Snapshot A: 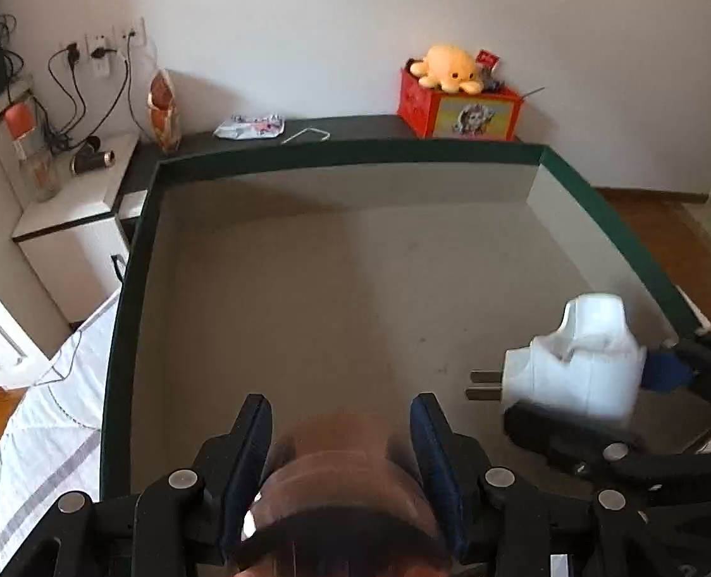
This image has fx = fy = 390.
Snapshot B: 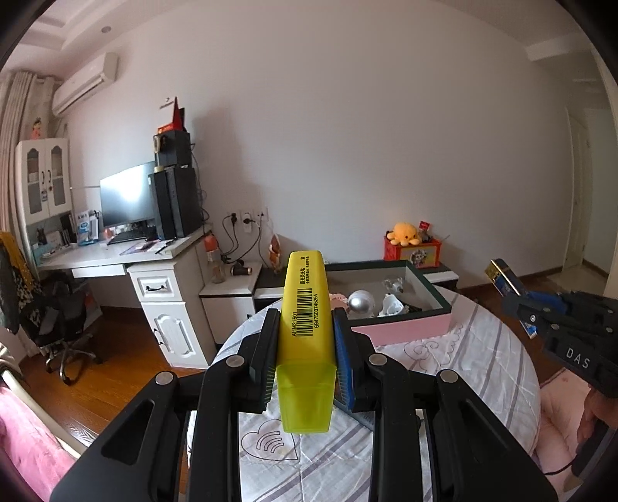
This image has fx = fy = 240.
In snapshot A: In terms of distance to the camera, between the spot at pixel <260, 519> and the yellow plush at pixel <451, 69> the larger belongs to the yellow plush at pixel <451, 69>.
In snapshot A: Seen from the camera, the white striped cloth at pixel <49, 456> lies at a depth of 5 inches.
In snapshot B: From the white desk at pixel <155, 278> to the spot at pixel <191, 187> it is 22 inches.
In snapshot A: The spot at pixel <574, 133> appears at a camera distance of 54 inches.
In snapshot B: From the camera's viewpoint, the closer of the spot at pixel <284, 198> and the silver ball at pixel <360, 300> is the silver ball at pixel <360, 300>.
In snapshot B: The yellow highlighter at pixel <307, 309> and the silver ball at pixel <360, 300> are 12 inches apart.
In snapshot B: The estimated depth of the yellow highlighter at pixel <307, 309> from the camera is 4 inches.
